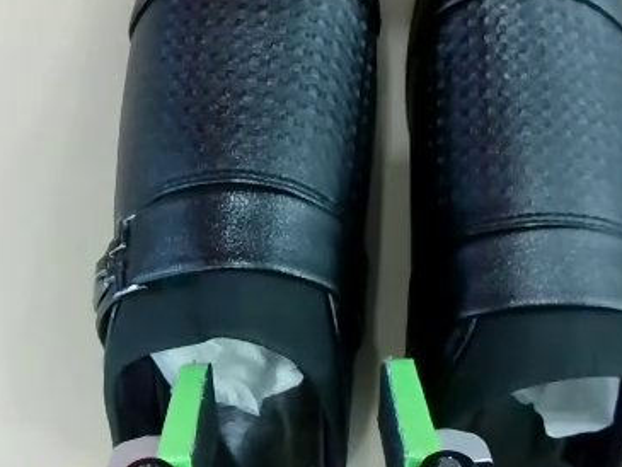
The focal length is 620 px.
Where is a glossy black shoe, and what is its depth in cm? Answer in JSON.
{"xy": [249, 99], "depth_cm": 16.6}
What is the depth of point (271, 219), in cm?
15.5
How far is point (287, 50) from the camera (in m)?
0.17
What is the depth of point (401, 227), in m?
0.23
